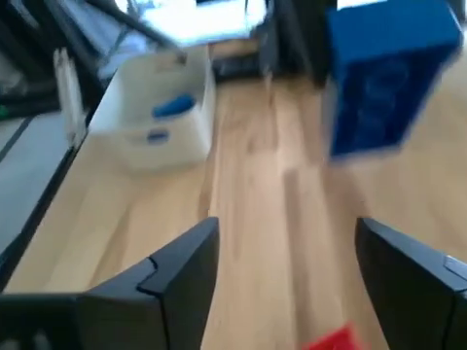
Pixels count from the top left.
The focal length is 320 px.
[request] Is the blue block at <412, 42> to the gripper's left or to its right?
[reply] Right
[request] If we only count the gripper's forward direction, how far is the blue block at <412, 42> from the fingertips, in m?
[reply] 0.018 metres
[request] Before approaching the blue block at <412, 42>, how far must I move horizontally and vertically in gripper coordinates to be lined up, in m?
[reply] Right 0.040 metres and up 0.061 metres
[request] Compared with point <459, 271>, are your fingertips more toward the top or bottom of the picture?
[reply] Top
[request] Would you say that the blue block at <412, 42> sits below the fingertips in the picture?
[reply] No
